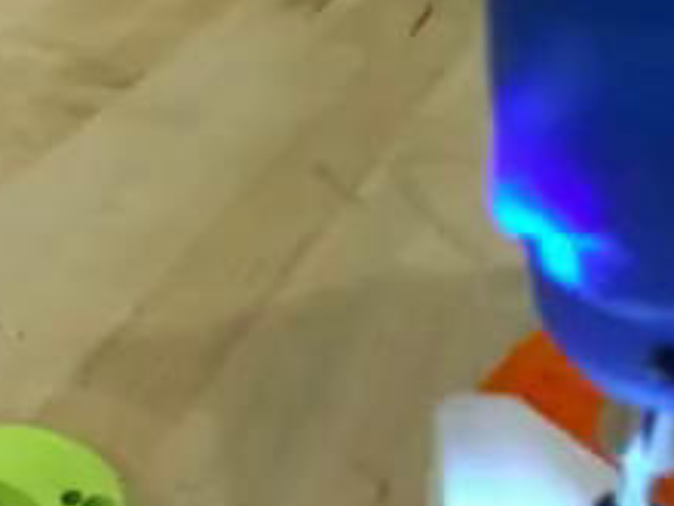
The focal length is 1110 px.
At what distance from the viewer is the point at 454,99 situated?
60.6 cm

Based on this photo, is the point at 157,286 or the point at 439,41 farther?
the point at 439,41

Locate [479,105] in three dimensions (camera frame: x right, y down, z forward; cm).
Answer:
(7.8, -8.0, 60.3)

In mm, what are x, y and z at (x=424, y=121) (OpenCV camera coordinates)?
(46, -69, 582)

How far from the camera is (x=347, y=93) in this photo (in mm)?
600

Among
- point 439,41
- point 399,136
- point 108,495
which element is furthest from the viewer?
point 439,41

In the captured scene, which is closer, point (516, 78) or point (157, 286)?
point (516, 78)

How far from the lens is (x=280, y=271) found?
0.46 meters

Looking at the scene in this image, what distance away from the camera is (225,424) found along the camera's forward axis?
1.273 ft

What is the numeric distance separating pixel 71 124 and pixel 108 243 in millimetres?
102

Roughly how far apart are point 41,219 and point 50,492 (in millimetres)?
174

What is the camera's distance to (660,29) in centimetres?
8.1

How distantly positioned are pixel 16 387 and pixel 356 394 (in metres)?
0.12

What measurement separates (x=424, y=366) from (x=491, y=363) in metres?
0.03

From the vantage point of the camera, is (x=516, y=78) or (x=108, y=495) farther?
(x=108, y=495)

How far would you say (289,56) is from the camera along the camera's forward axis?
628mm

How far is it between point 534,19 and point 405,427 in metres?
0.32

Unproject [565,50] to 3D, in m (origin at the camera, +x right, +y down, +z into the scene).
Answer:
(0.018, -0.016, 0.087)

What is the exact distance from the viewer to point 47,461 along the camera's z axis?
13.38 inches

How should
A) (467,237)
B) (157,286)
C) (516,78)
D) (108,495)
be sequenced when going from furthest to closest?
(467,237) > (157,286) > (108,495) > (516,78)

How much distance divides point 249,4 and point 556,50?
615 millimetres

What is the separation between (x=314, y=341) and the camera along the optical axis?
428 mm

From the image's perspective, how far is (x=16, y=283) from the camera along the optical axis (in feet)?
1.45
